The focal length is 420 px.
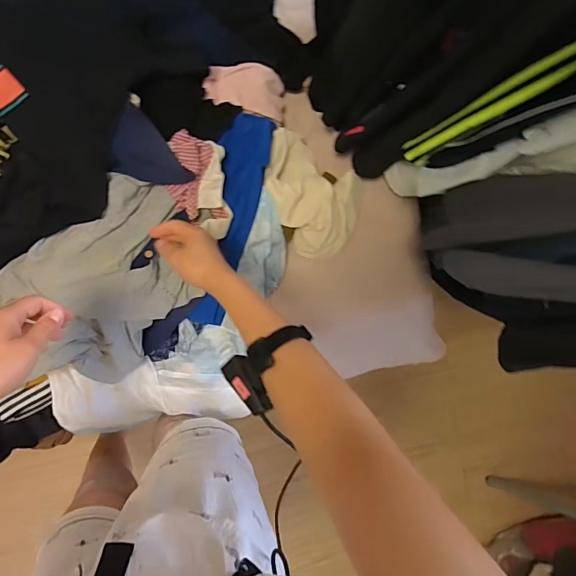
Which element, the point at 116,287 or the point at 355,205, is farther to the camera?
the point at 355,205

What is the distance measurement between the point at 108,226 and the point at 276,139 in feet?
1.12

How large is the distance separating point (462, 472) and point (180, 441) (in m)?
1.28

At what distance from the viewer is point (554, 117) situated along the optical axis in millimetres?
458

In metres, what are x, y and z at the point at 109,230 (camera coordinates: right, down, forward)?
(-0.270, -0.087, 0.621)

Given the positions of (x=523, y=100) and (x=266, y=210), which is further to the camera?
(x=266, y=210)

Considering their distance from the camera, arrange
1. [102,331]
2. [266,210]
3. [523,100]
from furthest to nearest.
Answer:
[266,210], [102,331], [523,100]

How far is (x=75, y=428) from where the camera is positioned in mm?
790

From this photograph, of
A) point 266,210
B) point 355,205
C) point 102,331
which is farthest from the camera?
point 355,205

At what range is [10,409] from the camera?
29.15 inches

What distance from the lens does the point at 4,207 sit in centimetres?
59.3

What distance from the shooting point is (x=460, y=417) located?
159.7 cm

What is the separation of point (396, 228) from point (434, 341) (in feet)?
1.00

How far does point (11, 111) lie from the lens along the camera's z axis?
559 millimetres

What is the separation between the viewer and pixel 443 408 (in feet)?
5.14

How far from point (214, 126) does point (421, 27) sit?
35.8 centimetres

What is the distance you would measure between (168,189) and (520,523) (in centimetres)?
167.3

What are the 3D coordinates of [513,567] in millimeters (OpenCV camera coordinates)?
(747, 930, 1519)

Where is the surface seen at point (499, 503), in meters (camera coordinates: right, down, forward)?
(0.745, 0.762, 1.605)

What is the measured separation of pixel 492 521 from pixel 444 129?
1499 millimetres

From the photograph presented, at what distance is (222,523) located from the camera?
0.47 meters

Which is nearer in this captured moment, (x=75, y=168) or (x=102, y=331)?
(x=75, y=168)

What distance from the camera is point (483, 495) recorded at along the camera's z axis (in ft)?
5.27
